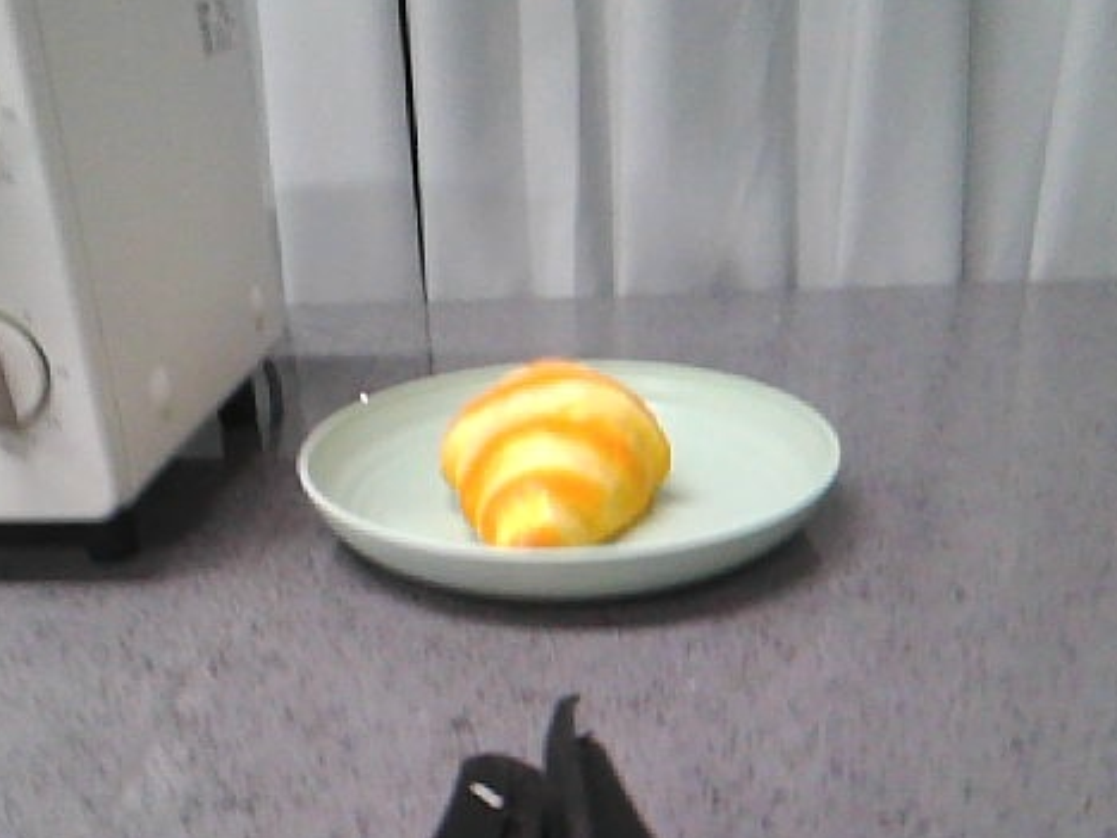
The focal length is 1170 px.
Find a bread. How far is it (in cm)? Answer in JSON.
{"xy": [557, 457], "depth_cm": 39.2}
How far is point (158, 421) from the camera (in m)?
0.417
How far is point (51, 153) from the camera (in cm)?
34.7
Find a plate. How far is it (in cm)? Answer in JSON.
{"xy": [753, 452], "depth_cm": 46.8}
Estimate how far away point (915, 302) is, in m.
0.714
